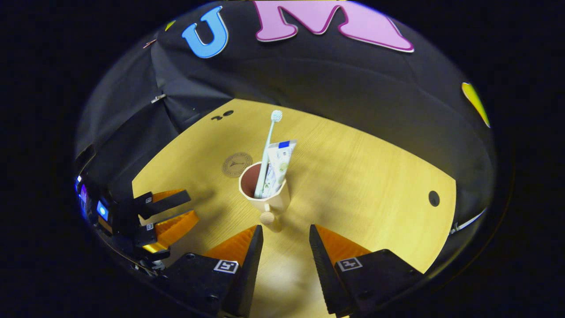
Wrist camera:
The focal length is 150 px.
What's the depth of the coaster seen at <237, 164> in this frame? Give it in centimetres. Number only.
37.5
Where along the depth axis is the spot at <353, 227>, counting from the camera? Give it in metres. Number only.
0.224
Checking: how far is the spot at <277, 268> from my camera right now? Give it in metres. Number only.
0.188
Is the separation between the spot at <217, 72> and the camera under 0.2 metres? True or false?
false
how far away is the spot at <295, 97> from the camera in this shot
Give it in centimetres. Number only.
44.6
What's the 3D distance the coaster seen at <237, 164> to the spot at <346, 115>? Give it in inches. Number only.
14.5
